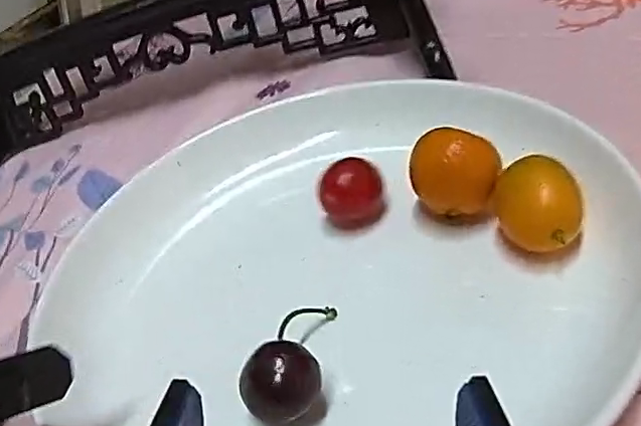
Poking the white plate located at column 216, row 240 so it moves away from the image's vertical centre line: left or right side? right
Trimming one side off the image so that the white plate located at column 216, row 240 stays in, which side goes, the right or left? right
